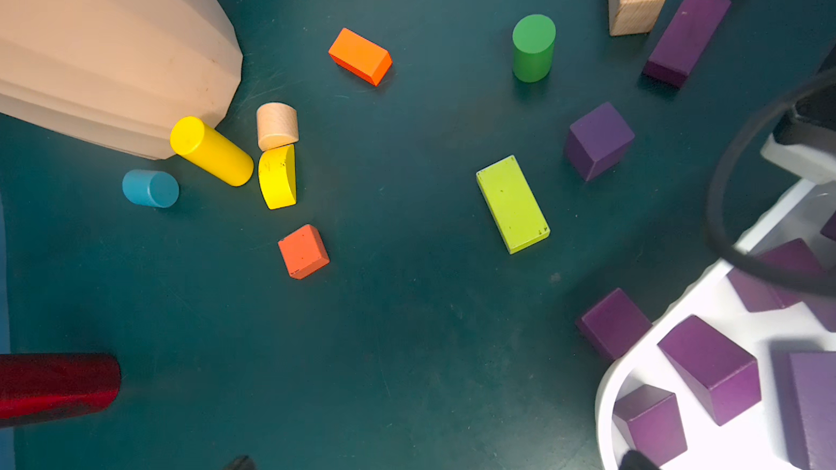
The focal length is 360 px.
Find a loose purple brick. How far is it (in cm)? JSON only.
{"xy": [613, 325], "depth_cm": 21.3}
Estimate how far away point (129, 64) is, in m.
0.241
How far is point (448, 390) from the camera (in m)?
0.253
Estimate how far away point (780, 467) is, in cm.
20.6
